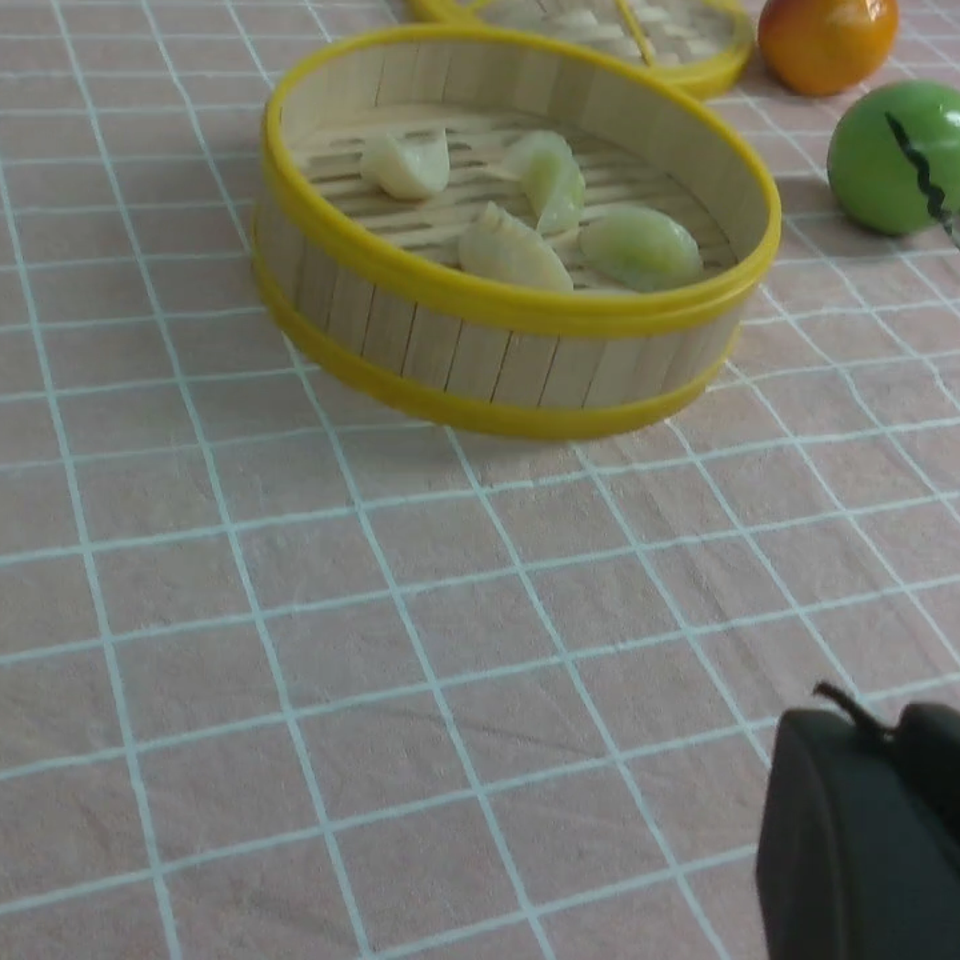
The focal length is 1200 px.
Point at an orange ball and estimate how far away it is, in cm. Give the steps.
Pixel: (827, 42)
Edge pixels: (760, 49), (892, 49)
Apparent size = 892 - 760 = 132 px
True size ≈ 7.9 cm
Depth = focal length * true size / apparent size = 1200 * 7.9 / 132 = 71.8 cm
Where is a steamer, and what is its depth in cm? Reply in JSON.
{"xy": [504, 312], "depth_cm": 44.5}
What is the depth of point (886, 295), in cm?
63.0
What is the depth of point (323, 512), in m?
0.44
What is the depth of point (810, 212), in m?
0.68
